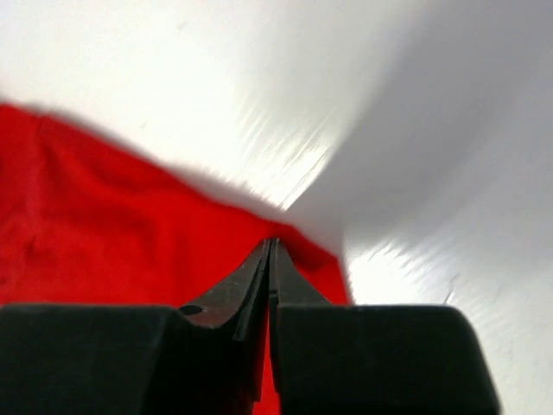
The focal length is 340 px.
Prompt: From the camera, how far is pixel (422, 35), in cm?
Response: Looks like 11.2 cm.

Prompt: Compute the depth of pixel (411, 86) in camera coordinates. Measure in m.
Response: 0.118 m, roughly.

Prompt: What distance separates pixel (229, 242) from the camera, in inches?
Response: About 6.5 in.

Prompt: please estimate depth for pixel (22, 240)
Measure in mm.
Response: The camera is 206 mm from pixel (22, 240).

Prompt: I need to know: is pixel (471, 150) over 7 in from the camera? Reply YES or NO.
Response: NO

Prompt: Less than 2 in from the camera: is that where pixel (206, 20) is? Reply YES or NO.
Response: NO

